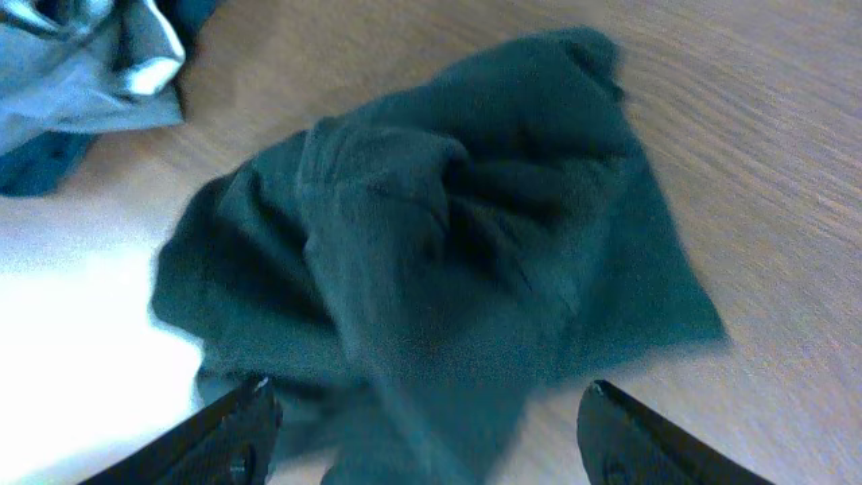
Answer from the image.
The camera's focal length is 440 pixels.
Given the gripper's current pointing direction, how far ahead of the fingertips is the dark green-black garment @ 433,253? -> 7.6 centimeters
